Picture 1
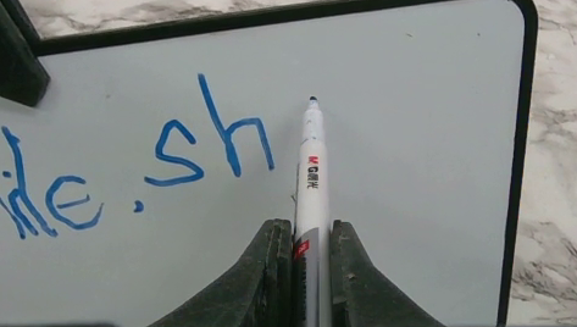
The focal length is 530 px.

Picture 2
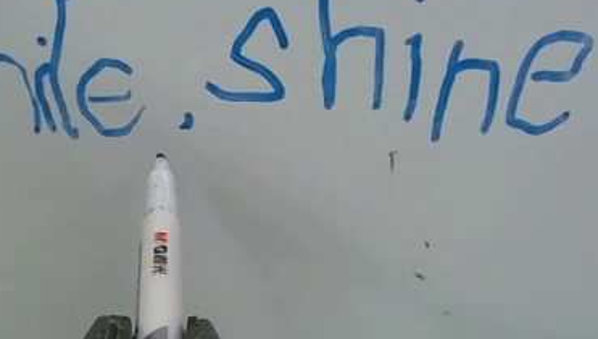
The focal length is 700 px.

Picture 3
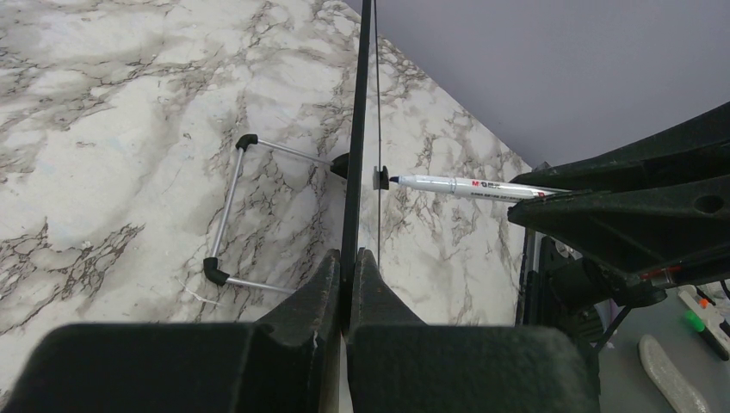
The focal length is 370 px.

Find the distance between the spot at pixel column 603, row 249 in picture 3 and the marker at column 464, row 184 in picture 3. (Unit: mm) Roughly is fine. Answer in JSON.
{"result_mm": 86}

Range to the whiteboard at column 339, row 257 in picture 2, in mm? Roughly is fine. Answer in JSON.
{"result_mm": 249}

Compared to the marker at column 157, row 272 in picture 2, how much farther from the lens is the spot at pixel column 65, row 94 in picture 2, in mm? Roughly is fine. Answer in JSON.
{"result_mm": 73}

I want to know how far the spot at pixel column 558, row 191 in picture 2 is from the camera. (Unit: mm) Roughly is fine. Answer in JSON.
{"result_mm": 235}

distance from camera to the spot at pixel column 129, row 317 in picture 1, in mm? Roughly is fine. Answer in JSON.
{"result_mm": 259}

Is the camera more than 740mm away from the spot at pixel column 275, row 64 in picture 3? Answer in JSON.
{"result": false}

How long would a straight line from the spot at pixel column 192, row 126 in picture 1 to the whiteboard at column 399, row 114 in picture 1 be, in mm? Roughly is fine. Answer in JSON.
{"result_mm": 86}

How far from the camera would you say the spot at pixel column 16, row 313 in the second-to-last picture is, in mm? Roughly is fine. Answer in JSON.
{"result_mm": 262}

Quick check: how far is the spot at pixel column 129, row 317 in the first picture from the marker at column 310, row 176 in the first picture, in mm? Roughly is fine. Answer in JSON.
{"result_mm": 148}

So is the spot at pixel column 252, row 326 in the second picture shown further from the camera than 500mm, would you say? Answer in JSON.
{"result": false}

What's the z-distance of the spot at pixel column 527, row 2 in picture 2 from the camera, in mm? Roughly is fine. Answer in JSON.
{"result_mm": 210}

